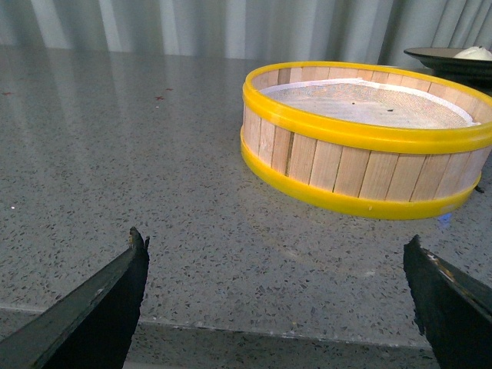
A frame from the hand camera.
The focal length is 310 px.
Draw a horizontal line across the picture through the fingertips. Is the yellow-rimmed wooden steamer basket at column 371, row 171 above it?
yes

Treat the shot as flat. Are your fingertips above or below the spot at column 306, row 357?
above

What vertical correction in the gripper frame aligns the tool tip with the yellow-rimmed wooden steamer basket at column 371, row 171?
down 2.1 cm

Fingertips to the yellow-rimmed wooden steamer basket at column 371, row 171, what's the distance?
approximately 12.8 cm

